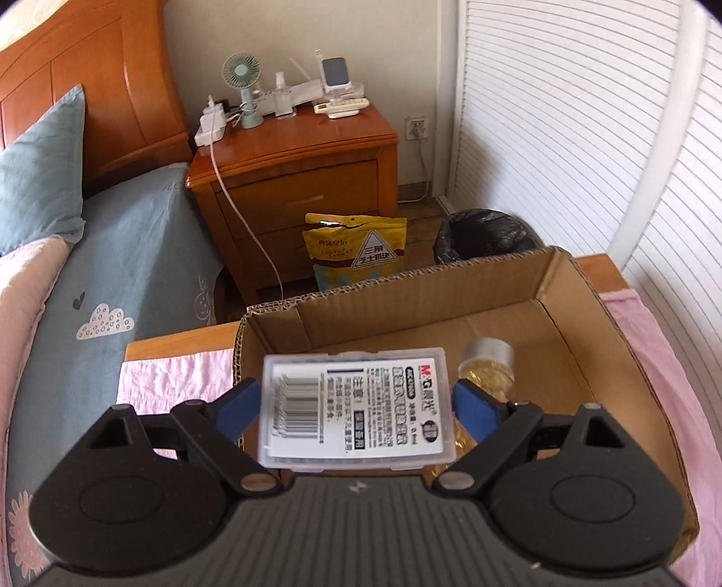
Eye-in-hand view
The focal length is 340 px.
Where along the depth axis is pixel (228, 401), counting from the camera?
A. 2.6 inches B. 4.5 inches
B
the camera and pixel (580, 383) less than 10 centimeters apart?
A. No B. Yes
A
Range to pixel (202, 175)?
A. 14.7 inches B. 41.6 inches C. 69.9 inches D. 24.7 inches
D
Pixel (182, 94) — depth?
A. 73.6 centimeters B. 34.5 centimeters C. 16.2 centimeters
A
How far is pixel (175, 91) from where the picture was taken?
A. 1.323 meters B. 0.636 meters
B
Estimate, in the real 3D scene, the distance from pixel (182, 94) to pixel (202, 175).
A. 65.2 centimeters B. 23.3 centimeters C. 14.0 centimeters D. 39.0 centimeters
D
